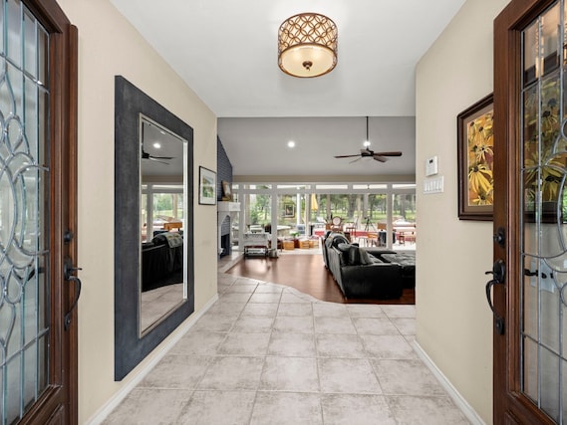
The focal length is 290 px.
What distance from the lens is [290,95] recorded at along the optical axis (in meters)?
3.08

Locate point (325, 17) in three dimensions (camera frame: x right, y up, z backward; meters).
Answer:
(0.24, 1.13, -1.68)

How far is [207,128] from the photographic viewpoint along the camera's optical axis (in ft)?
11.6

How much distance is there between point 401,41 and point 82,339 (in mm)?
2787

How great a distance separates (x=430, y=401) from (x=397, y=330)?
1.13 m

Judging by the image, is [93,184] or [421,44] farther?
[421,44]

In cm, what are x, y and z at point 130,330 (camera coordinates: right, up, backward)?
(-104, -81, -202)

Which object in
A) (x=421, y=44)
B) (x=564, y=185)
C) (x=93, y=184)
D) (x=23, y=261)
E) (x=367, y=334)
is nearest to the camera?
(x=564, y=185)

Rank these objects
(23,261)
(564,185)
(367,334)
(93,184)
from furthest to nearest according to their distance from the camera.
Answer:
(367,334) → (93,184) → (23,261) → (564,185)

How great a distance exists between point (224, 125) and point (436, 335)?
6.62 metres

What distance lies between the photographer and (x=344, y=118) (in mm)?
6923

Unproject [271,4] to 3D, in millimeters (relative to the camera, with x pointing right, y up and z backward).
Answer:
(-71, 1280, -1793)

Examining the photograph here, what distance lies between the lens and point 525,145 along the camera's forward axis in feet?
3.61

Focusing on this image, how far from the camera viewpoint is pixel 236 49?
89.6 inches

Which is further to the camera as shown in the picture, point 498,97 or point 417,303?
point 417,303

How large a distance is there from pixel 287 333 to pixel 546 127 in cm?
256

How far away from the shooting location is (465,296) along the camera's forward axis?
5.54ft

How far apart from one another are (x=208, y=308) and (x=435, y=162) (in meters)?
2.96

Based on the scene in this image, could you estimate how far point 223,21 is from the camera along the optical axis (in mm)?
1955

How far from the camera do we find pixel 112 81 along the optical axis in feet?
5.98

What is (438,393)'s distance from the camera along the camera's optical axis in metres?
1.91

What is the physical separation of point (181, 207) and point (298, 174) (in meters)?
6.46
